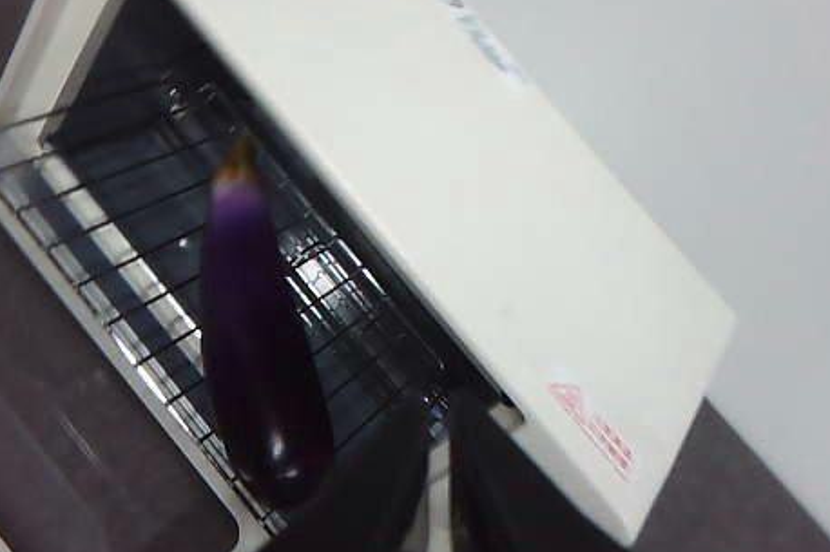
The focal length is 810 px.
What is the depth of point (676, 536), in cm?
65.5
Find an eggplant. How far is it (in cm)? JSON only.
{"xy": [261, 352], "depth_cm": 37.2}
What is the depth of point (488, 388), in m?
0.345
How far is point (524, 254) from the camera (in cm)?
38.3
